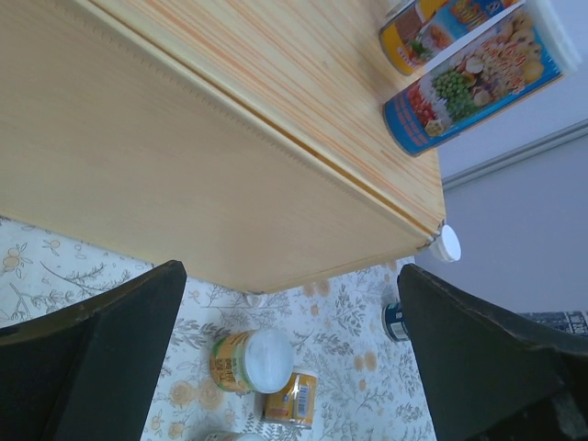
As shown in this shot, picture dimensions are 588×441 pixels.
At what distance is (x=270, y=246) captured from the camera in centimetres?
37.5

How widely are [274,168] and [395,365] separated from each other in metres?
0.647

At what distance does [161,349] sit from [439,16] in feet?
1.275

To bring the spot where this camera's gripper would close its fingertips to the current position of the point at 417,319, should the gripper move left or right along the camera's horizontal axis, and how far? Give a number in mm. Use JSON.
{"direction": "right", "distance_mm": 46}

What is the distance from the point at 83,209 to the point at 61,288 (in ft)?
0.347

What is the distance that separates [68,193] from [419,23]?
377mm

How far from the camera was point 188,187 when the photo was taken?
0.286 metres

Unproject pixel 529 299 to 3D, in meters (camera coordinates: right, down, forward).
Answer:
(0.528, 0.165, 0.802)

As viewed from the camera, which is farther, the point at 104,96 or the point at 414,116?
the point at 414,116

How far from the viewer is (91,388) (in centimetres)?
8.8

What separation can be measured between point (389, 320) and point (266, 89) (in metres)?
0.655

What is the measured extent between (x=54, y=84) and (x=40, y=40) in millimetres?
29

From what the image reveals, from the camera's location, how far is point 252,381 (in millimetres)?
409

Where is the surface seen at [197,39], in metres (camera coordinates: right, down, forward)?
(-0.055, -0.104, 0.197)

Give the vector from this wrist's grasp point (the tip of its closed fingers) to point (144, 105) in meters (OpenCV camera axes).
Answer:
(-0.086, -0.090, 0.059)

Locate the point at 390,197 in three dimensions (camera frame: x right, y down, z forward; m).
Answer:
(0.077, -0.023, 0.293)

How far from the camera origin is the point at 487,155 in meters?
0.925

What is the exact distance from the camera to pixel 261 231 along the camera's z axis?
13.58 inches

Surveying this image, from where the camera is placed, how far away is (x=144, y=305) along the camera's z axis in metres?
0.116

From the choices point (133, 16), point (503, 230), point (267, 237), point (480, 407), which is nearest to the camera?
point (480, 407)

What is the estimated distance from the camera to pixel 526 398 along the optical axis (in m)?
0.063

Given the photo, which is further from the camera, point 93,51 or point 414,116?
point 414,116

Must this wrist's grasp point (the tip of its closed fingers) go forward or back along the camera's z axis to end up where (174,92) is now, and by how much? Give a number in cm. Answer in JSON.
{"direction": "forward", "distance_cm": 4.8}

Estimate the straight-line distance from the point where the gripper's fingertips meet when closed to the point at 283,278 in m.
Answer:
0.318

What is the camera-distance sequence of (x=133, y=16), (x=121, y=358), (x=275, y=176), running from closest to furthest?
(x=121, y=358) < (x=133, y=16) < (x=275, y=176)

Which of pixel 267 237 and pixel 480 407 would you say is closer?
pixel 480 407

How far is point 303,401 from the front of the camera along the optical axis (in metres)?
0.476
